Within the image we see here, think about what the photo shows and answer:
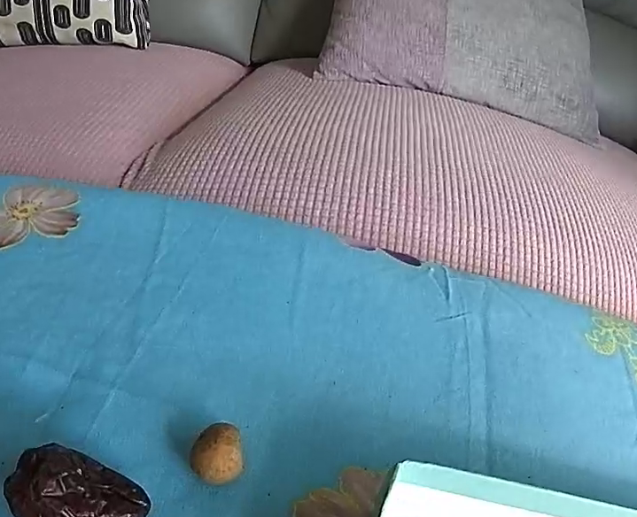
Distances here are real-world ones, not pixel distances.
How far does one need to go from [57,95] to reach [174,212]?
0.329 m

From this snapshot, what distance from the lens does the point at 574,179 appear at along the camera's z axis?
53.6cm

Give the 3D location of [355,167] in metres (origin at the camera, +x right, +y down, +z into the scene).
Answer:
(0.034, -0.078, 0.467)

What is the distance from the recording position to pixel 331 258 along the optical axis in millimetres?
342

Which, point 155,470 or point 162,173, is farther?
point 162,173

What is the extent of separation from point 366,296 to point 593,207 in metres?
0.312

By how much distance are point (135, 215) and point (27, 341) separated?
127 mm

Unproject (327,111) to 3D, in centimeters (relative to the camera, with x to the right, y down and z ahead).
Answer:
(1.6, -15.8, 57.5)

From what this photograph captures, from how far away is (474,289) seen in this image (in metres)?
0.349

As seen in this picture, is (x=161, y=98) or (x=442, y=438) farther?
(x=161, y=98)

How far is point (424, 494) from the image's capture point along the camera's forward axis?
193mm

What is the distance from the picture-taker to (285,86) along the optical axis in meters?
0.657

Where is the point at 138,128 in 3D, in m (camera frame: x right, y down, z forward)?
(-0.182, -0.144, 0.549)

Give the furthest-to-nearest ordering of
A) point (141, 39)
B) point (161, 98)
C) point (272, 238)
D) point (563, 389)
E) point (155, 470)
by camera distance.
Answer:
point (141, 39)
point (161, 98)
point (272, 238)
point (563, 389)
point (155, 470)

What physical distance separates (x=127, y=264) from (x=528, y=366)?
0.243 metres

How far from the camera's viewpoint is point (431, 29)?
0.662m

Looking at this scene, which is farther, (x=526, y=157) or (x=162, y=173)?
(x=526, y=157)

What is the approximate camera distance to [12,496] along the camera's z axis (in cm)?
15.7

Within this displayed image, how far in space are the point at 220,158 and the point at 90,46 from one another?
16.95 inches

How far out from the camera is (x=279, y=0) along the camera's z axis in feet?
2.803

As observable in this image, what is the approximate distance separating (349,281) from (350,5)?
517mm

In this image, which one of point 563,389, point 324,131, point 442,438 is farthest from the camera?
point 324,131

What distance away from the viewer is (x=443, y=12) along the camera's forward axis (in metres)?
0.663
